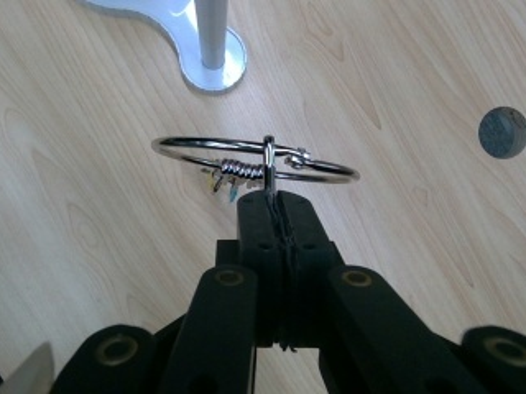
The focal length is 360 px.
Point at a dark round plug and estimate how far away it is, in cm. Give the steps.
Pixel: (503, 130)
Edge pixels: (503, 107), (503, 158)
Span in pixels = 158 − 107 = 51 px
Actual span ≈ 4.9 cm
Distance from the camera = focal length × actual span / span in pixels = 360 × 4.9 / 51 = 34.6 cm
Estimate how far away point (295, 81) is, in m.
0.323
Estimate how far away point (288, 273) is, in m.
0.083
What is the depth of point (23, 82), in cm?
30.8
